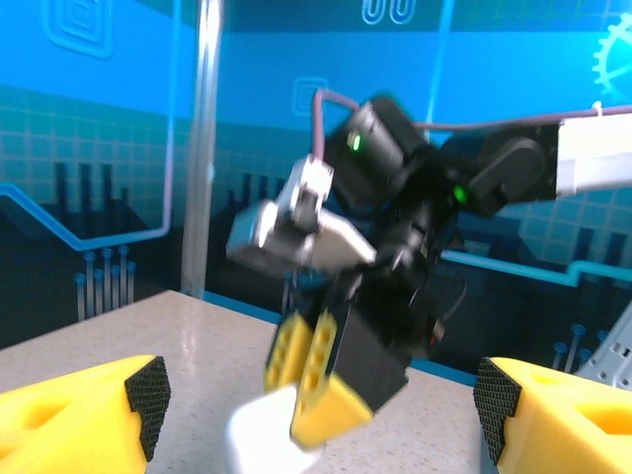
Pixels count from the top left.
Query: How far does the camera sit from the case at (258, 442)? Roughly is fine. Use a full sentence.
Result: The case at (258, 442) has a depth from the camera of 18 cm.
Query: What's the front-to-back distance from the spot at (520, 201) to the spot at (60, 44), relative to the camera? Roughly is fine. Use a full sentence.
Result: The spot at (60, 44) is more remote from the camera than the spot at (520, 201) by 33 cm.
Query: Can you see whether the spot at (489, 286) or the spot at (254, 29) is farther from the camera? Use a full sentence.
Result: Of the pair the spot at (489, 286) and the spot at (254, 29), the one farther out is the spot at (254, 29).
Query: Tell me if the spot at (38, 146) is nearer to the camera than 100 cm. Write 1 for yes and 0 for no.
Result: 1
Query: At what distance from the camera does the spot at (631, 165) appear? Roughly is fine. Use a full sentence.
Result: The distance between the lens and the spot at (631, 165) is 29 cm.
Query: Give me the depth of the spot at (566, 200). Roughly is fine. Use a full sentence.
Result: The spot at (566, 200) sits 62 cm from the camera.
Query: Work out how far the spot at (60, 44) is from the case at (258, 442). Roughly is fine. Use a full sentence.
Result: In the real scene, the spot at (60, 44) and the case at (258, 442) are separated by 69 cm, point to point.
